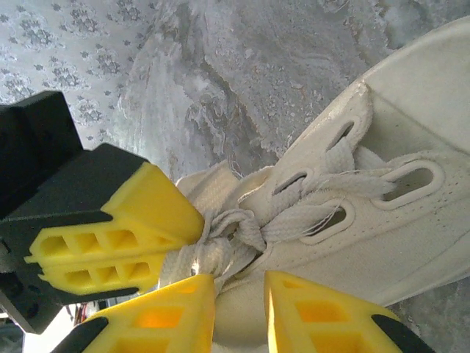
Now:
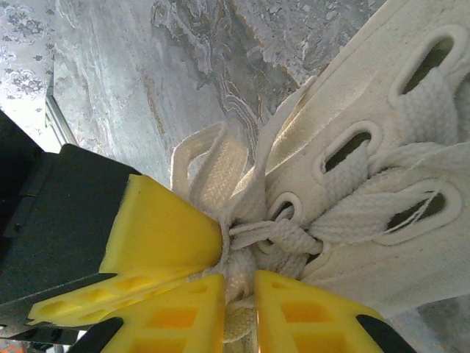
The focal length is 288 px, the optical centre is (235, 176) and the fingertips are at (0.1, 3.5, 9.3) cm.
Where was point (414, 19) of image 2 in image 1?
[339, 114]
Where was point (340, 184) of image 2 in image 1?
[281, 201]
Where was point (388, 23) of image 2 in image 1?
[327, 117]
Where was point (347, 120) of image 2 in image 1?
[295, 167]
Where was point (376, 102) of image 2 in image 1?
[313, 157]
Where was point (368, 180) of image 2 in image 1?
[299, 199]
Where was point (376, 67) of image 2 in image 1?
[317, 139]
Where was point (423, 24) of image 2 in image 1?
[342, 116]
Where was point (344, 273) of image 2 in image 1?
[280, 266]
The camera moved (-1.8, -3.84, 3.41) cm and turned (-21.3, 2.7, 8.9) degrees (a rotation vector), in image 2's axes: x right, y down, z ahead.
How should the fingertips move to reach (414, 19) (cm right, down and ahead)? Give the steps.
In image 1: (339, 114)
Lens distortion: small
Corrected for the turn = (339, 114) rotated by (21.3, -2.7, -8.9) degrees = (319, -30)
Parallax in x = 319 - 414 = -95 px
Pixels from centre = 319 - 235 = 84 px
Depth = (focal length * move right - pixels from centre * move ahead) / parallax = (288 * (-1.8) - 84 * 3.41) / (-95) = (-518.4 - 286.44) / (-95) = -804.84 / (-95) = 8.5 cm
Right of the camera = (x - centre x) * depth / focal length = (414 - 235) * 8.5 / 288 = 5.3 cm
Down from the camera = (y - centre y) * depth / focal length = (19 - 176) * 8.5 / 288 = -4.6 cm
From the fingertips = (right, down, depth) - fingertips = (5.3, -4.6, 8.5) - (0.1, 3.5, 9.3) = (5.2, -8.1, -0.8) cm
Would the fingertips close on that exact spot? no
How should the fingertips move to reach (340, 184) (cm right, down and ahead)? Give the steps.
In image 1: (281, 201)
Lens distortion: small
Corrected for the turn = (281, 201) rotated by (21.3, -2.7, -8.9) degrees = (264, 85)
Parallax in y = 85 - 184 = -99 px
Pixels from centre = 85 - 176 = -91 px
Depth = (focal length * move down - pixels from centre * move ahead) / parallax = (288 * (-3.84) - (-91) * 3.41) / (-99) = (-1105.92 - (-310.31)) / (-99) = -795.61 / (-99) = 8.0 cm
Right of the camera = (x - centre x) * depth / focal length = (340 - 235) * 8.0 / 288 = 2.9 cm
Down from the camera = (y - centre y) * depth / focal length = (184 - 176) * 8.0 / 288 = 0.2 cm
From the fingertips = (right, down, depth) - fingertips = (2.9, 0.2, 8.0) - (0.1, 3.5, 9.3) = (2.8, -3.3, -1.3) cm
Would the fingertips close on that exact spot? no
